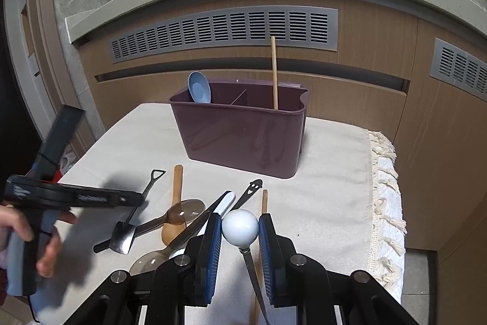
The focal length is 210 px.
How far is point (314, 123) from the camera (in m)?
0.39
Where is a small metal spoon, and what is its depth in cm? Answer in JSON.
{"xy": [240, 229], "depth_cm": 10.7}
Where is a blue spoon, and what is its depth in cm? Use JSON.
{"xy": [200, 91], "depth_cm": 31.4}
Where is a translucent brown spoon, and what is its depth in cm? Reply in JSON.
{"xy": [186, 208], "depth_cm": 25.6}
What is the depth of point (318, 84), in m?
0.36
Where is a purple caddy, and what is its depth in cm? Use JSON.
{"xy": [241, 134], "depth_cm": 26.5}
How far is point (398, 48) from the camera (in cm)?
24.6
